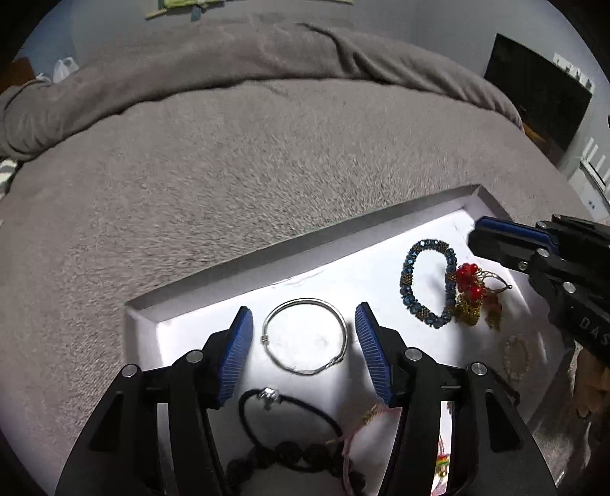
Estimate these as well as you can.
Using depth, how far is the surface at x=357, y=237 from the surface at x=462, y=327?
101 mm

camera distance: the surface at x=260, y=327 less than the surface at x=188, y=118?
yes

How far would I have to move to get from the surface at x=301, y=229 to the surface at x=130, y=189 in a straight line?
191 mm

what is distance between the surface at x=468, y=319 and the surface at x=188, y=118
398 mm

Can you tell me whether the surface at x=357, y=237 or the surface at x=130, y=189 is closer to the camera?
the surface at x=357, y=237

I'd like the distance from the camera to the surface at x=301, y=229.
171 mm

